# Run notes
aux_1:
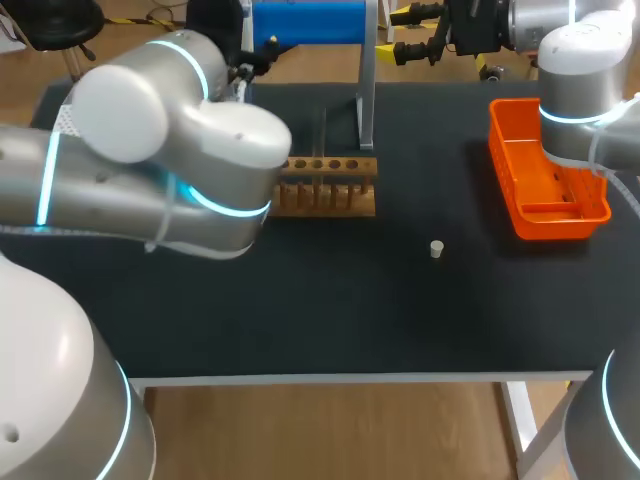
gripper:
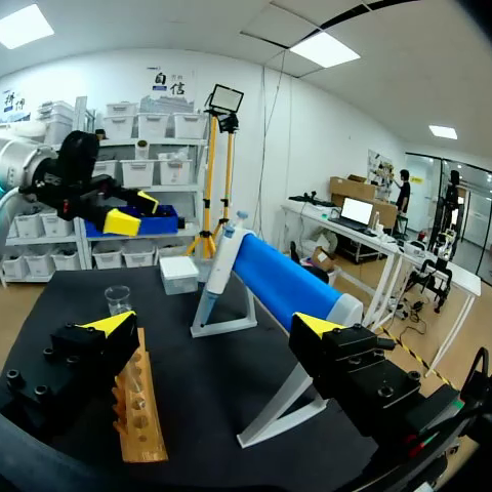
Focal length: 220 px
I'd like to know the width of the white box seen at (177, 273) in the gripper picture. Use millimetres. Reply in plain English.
A grasp on the white box seen at (177, 273) in the gripper picture requires a jaw opening of about 113 millimetres.
